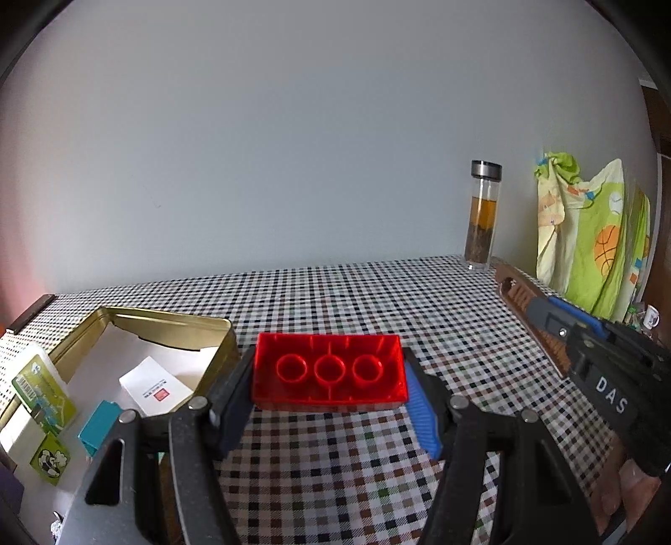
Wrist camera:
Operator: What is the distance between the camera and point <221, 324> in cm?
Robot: 20.4
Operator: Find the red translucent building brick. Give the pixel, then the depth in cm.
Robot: <329, 370>, 10.0 cm
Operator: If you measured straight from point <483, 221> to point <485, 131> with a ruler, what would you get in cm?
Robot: 21.1
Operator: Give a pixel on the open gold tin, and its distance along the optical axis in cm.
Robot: <168, 326>, 21.4 cm
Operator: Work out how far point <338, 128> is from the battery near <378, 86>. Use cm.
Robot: not in this picture
